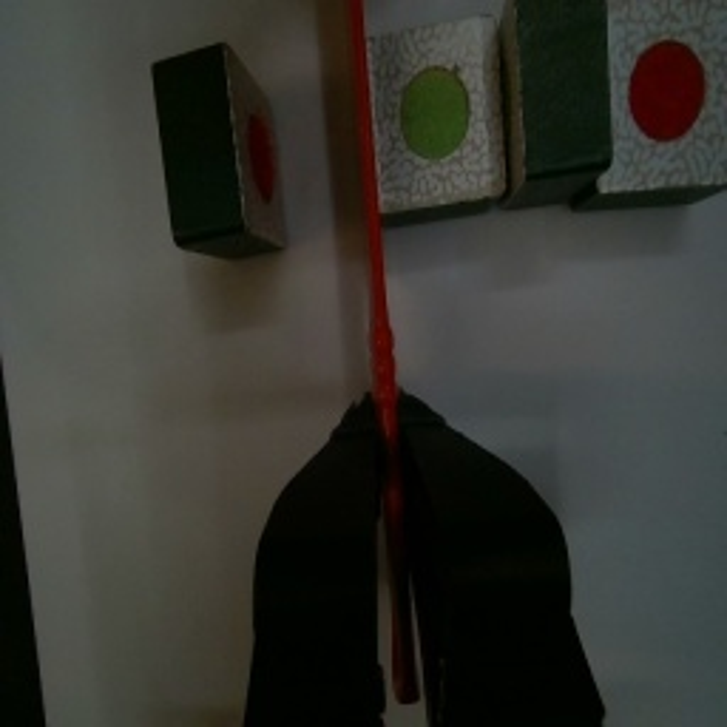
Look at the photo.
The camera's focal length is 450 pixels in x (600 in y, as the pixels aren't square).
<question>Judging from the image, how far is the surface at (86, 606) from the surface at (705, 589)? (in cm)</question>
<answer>Straight line: 22.3 cm.</answer>
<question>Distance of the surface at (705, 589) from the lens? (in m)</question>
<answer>Looks like 0.143 m.</answer>
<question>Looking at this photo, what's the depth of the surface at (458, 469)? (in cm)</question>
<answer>9.1 cm, roughly.</answer>
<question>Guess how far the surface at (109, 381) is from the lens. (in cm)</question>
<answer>Approximately 16.4 cm.</answer>
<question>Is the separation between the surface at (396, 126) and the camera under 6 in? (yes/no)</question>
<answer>yes</answer>
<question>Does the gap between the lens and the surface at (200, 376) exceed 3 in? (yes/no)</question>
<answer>yes</answer>
